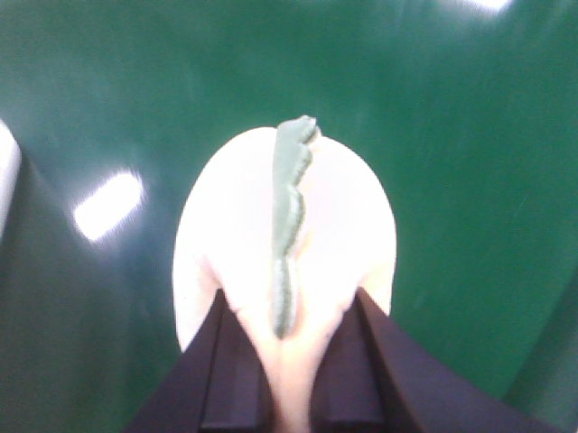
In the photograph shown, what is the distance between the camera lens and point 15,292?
8.90 inches

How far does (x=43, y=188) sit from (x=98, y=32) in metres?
0.12

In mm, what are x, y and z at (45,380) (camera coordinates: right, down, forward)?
(-112, 81, 207)

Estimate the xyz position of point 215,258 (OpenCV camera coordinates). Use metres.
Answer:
(-0.017, 0.013, 0.102)

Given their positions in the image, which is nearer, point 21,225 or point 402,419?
point 402,419

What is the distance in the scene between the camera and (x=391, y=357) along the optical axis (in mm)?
80

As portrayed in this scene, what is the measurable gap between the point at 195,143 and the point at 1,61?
14.6 cm

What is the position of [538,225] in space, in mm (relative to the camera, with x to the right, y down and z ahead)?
(140, 12, 254)

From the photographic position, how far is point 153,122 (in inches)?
11.13

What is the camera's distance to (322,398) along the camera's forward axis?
81 mm

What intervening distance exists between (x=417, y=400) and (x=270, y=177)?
0.178 ft

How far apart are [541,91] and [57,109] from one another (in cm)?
31.6

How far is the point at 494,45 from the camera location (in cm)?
32.4

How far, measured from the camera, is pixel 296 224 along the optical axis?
94 mm

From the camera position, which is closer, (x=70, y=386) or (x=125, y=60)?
(x=70, y=386)

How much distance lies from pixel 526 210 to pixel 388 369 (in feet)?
0.71

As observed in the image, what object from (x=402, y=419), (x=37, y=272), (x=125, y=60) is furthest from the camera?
(x=125, y=60)

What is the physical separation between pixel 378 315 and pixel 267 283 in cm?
2.4

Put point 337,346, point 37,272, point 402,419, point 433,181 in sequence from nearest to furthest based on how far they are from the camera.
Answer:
point 402,419
point 337,346
point 37,272
point 433,181

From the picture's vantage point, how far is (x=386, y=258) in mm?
111

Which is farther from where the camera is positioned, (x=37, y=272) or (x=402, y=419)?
(x=37, y=272)

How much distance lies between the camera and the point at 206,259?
0.346 ft

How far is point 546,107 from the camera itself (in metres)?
0.30
